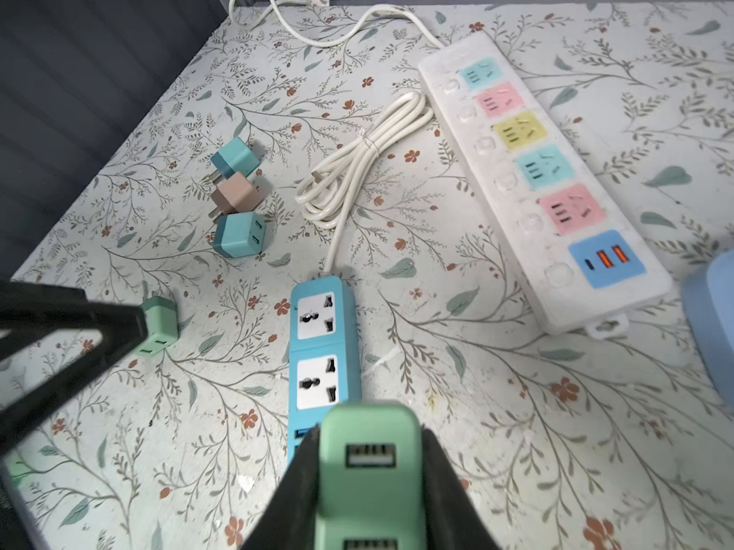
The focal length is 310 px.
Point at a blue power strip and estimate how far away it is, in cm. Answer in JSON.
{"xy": [324, 344], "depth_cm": 24.5}
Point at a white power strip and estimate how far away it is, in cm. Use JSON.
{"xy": [544, 191], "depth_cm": 24.2}
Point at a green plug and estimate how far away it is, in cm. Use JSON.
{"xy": [370, 473], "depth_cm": 7.5}
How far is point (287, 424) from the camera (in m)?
0.259
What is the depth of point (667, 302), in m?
0.215
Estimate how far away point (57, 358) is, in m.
0.369
